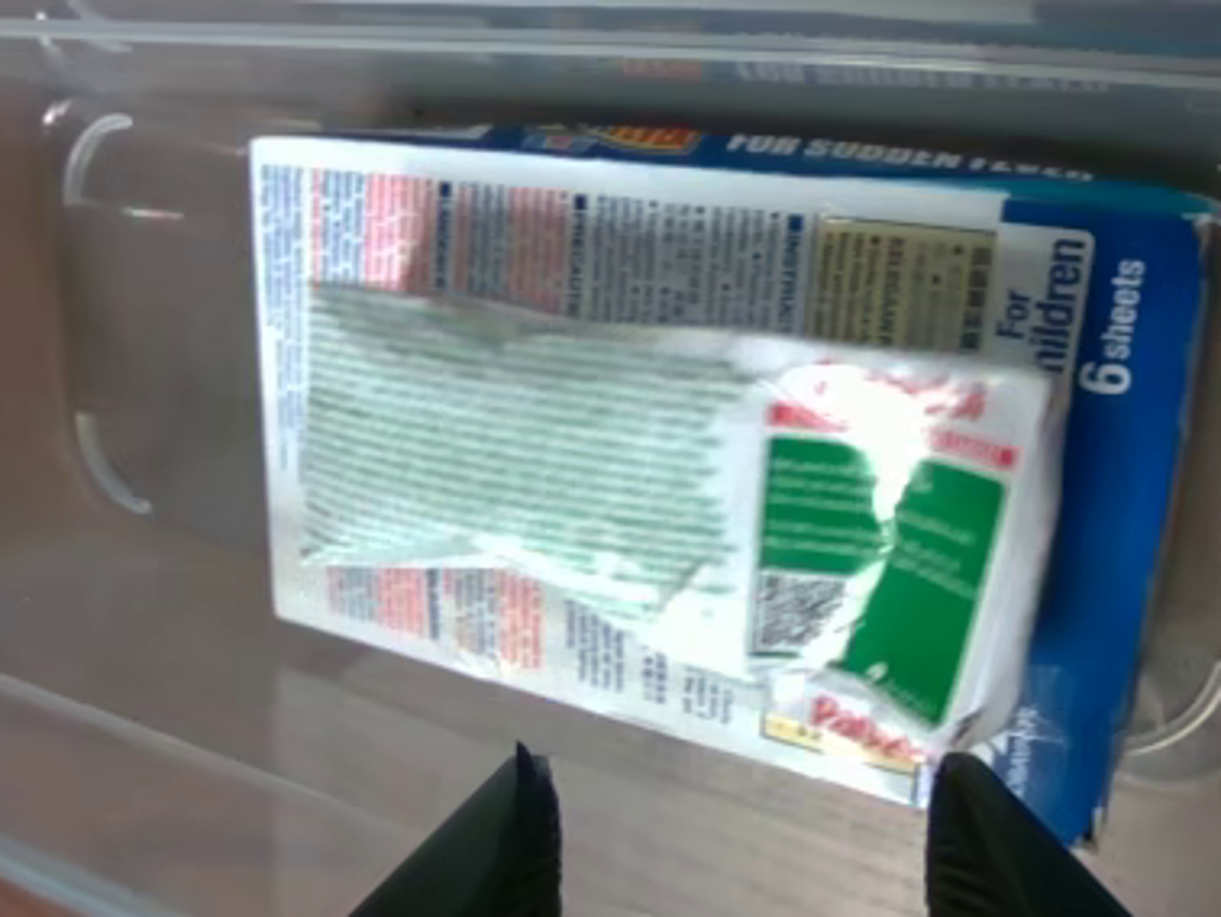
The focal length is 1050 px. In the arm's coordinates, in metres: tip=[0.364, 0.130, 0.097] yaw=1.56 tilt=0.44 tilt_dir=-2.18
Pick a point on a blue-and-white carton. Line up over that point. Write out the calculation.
Blue-and-white carton: at (657, 253)
Where the gripper would land: (878, 650)
Error right in the image: about -0.044 m
Error up in the image: about 0.053 m
Image right, in the arm's axes = (cos(yaw), sin(yaw)) = (cos(1.56), sin(1.56)) = (0.011, 1.000)
Image up, in the arm's axes = (-sin(yaw), cos(yaw)) = (-1.000, 0.011)
Move = error right * image right + error up * image up = -0.044 * (0.011, 1.000) + 0.053 * (-1.000, 0.011) = (-0.053, -0.043) m
New position = tip + move = (0.364, 0.130) + (-0.053, -0.043) = (0.311, 0.087) m
Length of the move = sqrt((-0.053)^2 + (-0.043)^2) = 0.068 m
Already lined up (within 0.02 m)? 0.068 >= 0.02, so no
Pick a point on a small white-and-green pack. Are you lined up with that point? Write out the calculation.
Small white-and-green pack: at (899, 576)
Where the gripper would land: (878, 650)
Error right in the image: about 0.003 m
Error up in the image: about 0.011 m
Image right, in the arm's axes = (cos(yaw), sin(yaw)) = (cos(1.56), sin(1.56)) = (0.011, 1.000)
Image up, in the arm's axes = (-sin(yaw), cos(yaw)) = (-1.000, 0.011)
Move = error right * image right + error up * image up = 0.003 * (0.011, 1.000) + 0.011 * (-1.000, 0.011) = (-0.011, 0.003) m
New position = tip + move = (0.364, 0.130) + (-0.011, 0.003) = (0.353, 0.133) m
Length of the move = sqrt((-0.011)^2 + 0.003^2) = 0.011 m
Lined up (within 0.02 m)? 0.011 < 0.02, so yes
